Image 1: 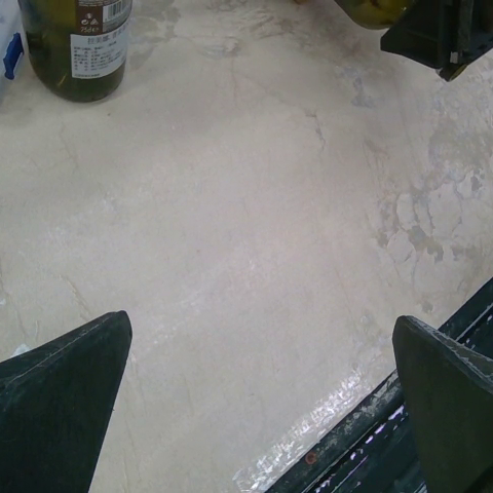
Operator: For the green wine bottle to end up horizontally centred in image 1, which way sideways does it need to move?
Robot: Right
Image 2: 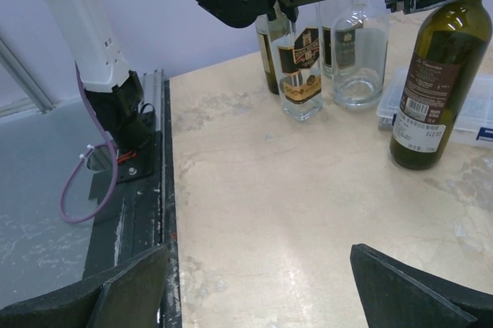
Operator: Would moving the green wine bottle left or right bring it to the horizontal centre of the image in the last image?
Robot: Left
